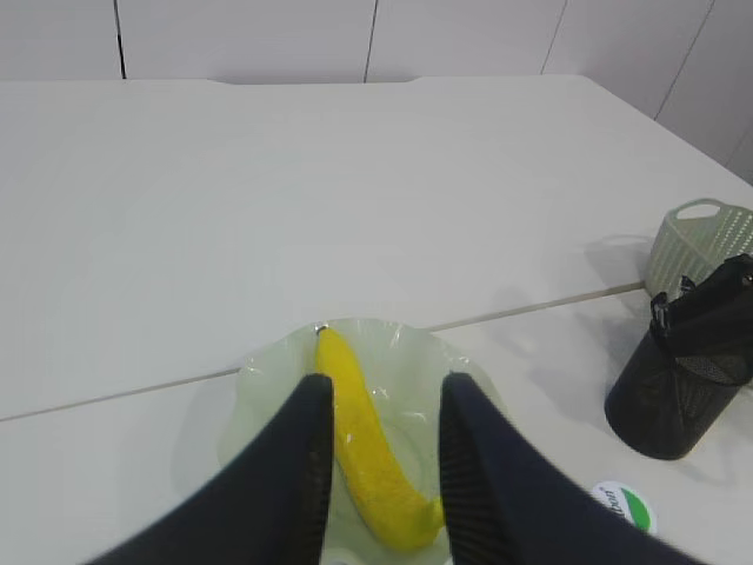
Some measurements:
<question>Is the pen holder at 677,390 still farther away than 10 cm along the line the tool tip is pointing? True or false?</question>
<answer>True.</answer>
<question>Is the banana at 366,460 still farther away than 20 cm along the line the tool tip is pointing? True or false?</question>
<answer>True.</answer>
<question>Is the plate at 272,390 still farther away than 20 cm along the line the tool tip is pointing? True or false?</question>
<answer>True.</answer>
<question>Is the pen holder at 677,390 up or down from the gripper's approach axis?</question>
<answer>Down.</answer>
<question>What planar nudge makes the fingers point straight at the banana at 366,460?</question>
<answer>1.2 cm to the left, 21.0 cm down.</answer>
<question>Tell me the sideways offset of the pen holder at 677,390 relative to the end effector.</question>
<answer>23.2 cm to the right.</answer>
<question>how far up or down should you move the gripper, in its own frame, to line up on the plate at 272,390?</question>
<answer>18.4 cm down.</answer>
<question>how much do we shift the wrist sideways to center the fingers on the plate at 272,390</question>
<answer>8.8 cm to the left.</answer>
